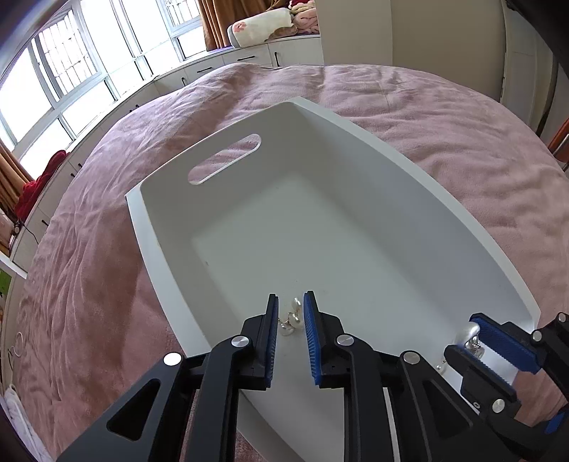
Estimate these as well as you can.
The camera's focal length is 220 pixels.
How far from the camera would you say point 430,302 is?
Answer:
Approx. 175 millimeters
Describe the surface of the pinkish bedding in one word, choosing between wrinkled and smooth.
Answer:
Wrinkled
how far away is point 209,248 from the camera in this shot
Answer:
Approx. 226 millimeters
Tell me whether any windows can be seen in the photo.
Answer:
Yes, at the upper left.
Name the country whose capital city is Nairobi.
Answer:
Kenya
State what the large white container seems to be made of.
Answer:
It seems to be made of plastic.
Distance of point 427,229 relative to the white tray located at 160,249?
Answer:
Approx. 183 millimeters
